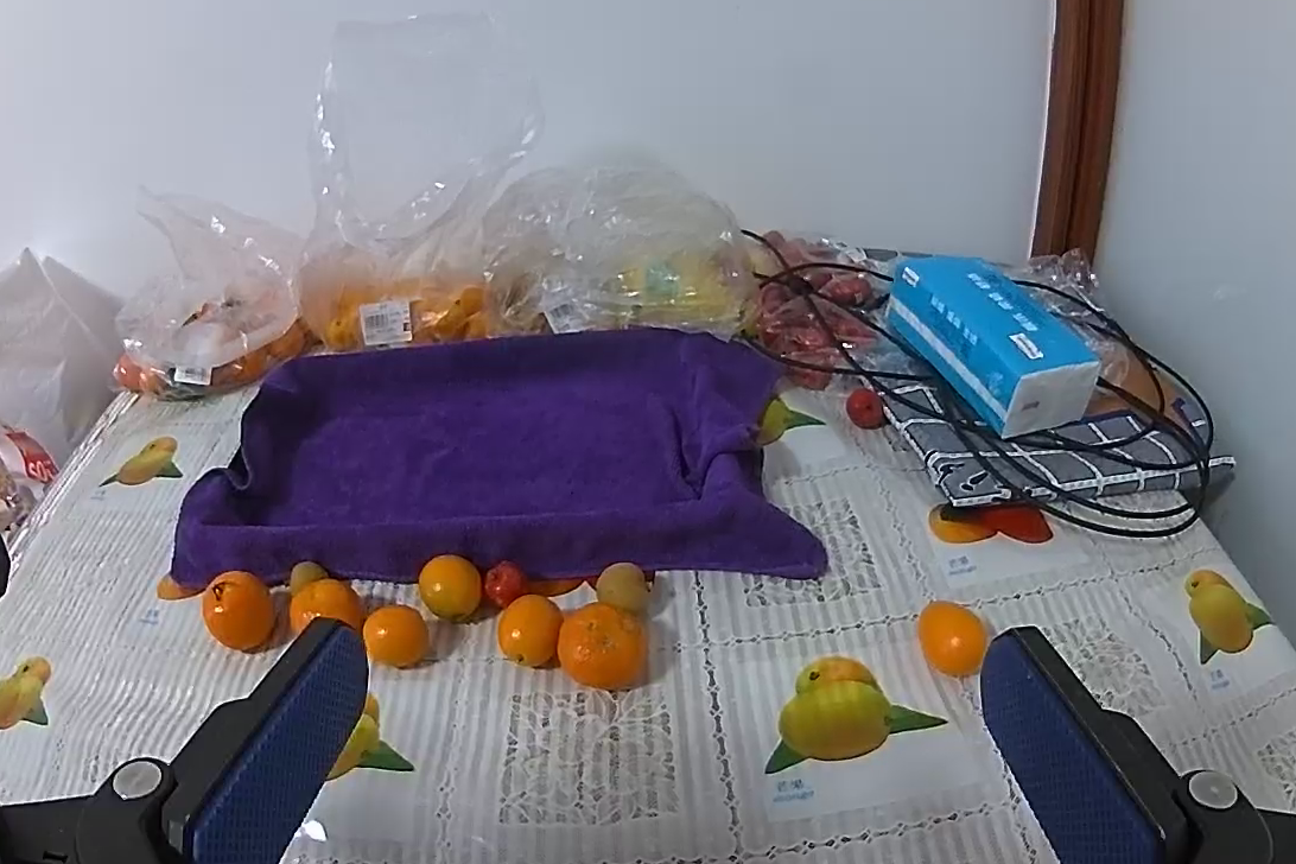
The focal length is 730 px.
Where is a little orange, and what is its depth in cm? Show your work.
Location: (603, 642)
Endpoints: (558, 639), (645, 650)
Size in the image = sqrt((645 - 558)^2 + (650 - 639)^2) = 88 px
Physical size: about 4.1 cm
Depth = focal length * physical size / size in the image = 730 * 4.1 / 88 = 34.0 cm
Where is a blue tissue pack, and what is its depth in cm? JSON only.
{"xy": [999, 348], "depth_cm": 44.4}
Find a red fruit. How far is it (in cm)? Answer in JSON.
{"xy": [504, 584], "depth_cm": 36.8}
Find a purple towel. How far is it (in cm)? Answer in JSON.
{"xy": [557, 455], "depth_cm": 47.9}
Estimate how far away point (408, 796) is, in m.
0.278
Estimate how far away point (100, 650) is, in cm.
33.1
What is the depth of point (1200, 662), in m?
0.304
